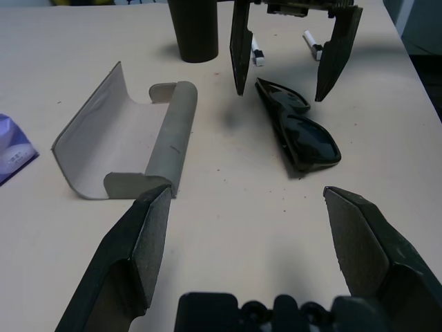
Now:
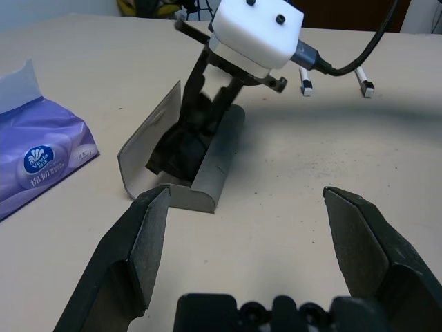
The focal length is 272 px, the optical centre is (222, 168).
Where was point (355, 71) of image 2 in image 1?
[303, 36]
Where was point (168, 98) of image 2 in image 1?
[109, 81]
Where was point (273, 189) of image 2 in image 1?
[235, 163]
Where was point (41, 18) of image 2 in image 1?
out of view
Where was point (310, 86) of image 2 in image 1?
[261, 55]
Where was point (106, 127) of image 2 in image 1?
[44, 124]
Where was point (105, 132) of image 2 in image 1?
[43, 130]
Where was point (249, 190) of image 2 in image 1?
[211, 168]
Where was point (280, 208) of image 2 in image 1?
[245, 181]
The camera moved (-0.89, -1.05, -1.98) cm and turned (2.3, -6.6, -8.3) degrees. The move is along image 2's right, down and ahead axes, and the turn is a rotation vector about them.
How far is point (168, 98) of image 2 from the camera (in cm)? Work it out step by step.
In image 1: (109, 81)
Lens distortion: small
Without the rotation = (109, 81) rotated by (-2.3, 6.6, 8.3) degrees = (157, 83)
Parallax in y = 83 - 98 = -15 px
Pixels from centre = 83 - 168 = -85 px
Depth = (focal length * move down - pixels from centre * move ahead) / parallax = (272 * (-1.05) - (-85) * (-1.98)) / (-15) = (-285.6 - 168.3) / (-15) = -453.9 / (-15) = 30.3 cm
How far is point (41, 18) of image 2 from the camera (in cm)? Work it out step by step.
In image 1: out of view, so can't triangulate
Depth: about 128.4 cm
